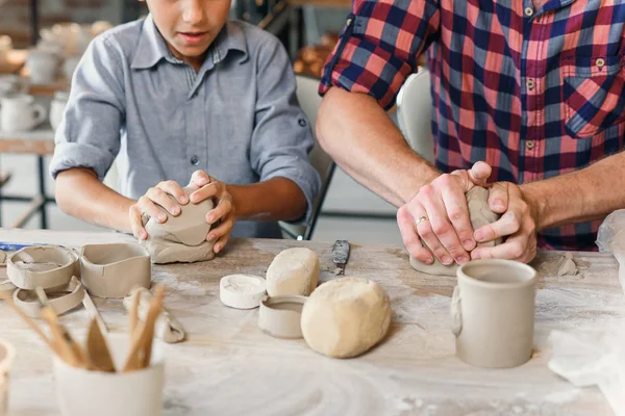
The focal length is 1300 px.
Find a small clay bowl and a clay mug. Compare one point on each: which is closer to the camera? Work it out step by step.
Small clay bowl: at (115, 268), depth ≈ 143.8 cm
Clay mug: at (494, 313), depth ≈ 128.8 cm
Comparison: 128.8 < 143.8
Closer: clay mug
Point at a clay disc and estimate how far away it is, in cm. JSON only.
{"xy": [242, 290], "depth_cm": 145.4}
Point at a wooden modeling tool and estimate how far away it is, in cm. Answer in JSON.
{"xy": [144, 336], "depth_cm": 113.9}
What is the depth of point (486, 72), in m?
1.88
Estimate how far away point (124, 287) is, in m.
1.45
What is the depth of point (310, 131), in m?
1.95
